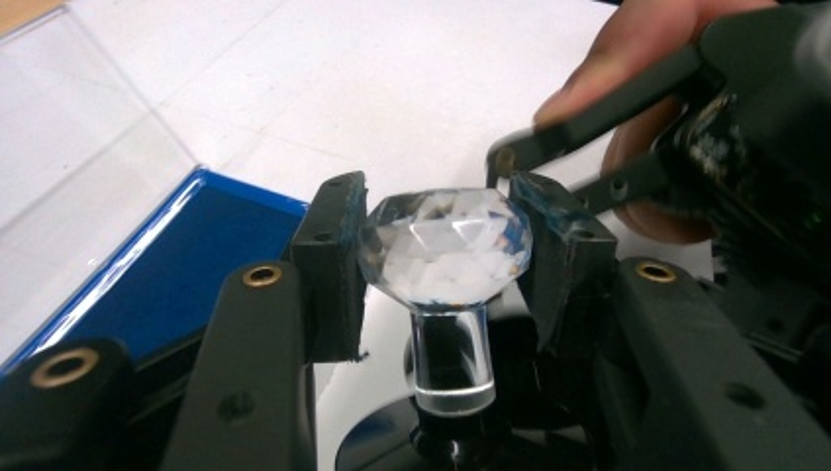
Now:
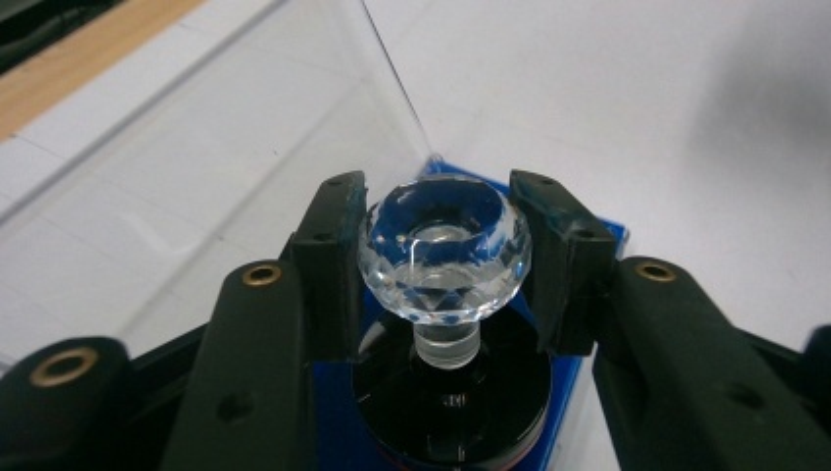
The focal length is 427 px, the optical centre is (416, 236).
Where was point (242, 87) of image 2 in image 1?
[40, 108]
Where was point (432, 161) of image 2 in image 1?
[198, 172]
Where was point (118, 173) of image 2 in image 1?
out of view
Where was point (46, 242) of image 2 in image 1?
out of view
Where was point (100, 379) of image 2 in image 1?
on the gripper
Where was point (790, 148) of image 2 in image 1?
hidden
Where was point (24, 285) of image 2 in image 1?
out of view
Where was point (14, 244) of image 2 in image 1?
out of view
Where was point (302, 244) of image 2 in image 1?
on the gripper
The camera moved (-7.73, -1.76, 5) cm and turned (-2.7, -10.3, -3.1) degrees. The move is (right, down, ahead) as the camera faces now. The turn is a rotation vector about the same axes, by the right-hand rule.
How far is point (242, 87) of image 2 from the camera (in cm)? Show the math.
Match in image 1: (40, 108)
Lens distortion: small
Without the rotation = (40, 108) rotated by (2.7, 10.3, 3.1) degrees = (161, 87)
Disparity in x = 161 − 242 = -81 px
Pixels from centre = 161 − 416 = -255 px
Depth = (focal length × move right − pixels from centre × move ahead) / disparity = (427 × (-7.73) − (-255) × 5) / (-81) = (-3300.71 − (-1275)) / (-81) = -2025.71 / (-81) = 25.0 cm
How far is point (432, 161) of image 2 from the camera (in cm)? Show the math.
Match in image 1: (198, 172)
Lens distortion: small
Without the rotation = (198, 172) rotated by (2.7, 10.3, 3.1) degrees = (290, 147)
Disparity in x = 290 − 432 = -142 px
Pixels from centre = 290 − 416 = -126 px
Depth = (focal length × move right − pixels from centre × move ahead) / disparity = (427 × (-7.73) − (-126) × 5) / (-142) = (-3300.71 − (-630)) / (-142) = -2670.71 / (-142) = 18.8 cm
